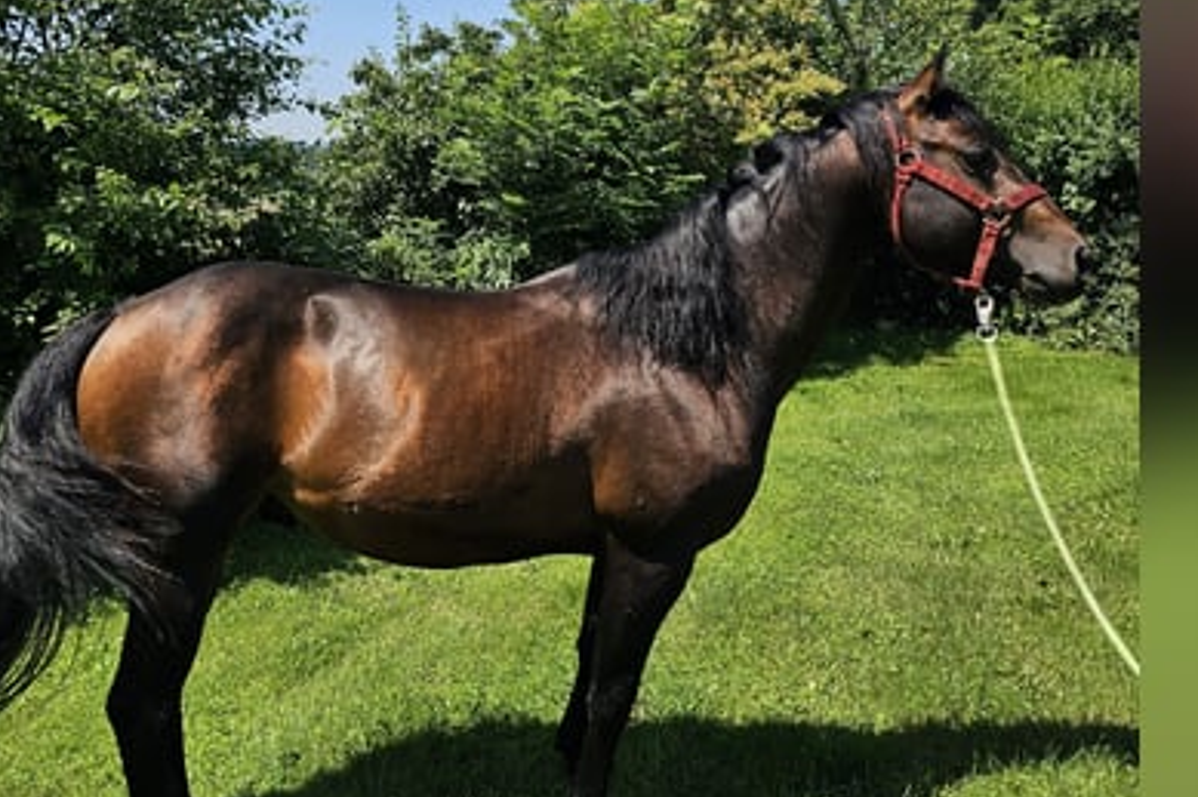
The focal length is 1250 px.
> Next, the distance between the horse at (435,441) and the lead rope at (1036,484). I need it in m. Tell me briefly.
About 1.48 metres.
